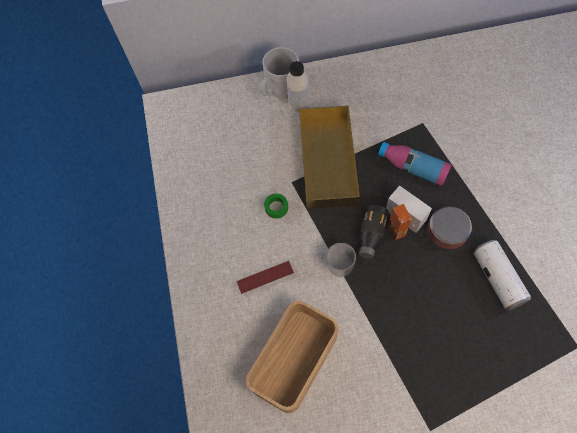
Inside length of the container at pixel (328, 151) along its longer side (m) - 0.22 m
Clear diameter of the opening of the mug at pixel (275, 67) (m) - 0.07 m
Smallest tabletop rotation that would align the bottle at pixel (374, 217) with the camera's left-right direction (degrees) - 73°
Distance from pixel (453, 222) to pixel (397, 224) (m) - 0.12 m
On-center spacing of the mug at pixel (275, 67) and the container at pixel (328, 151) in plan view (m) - 0.23 m
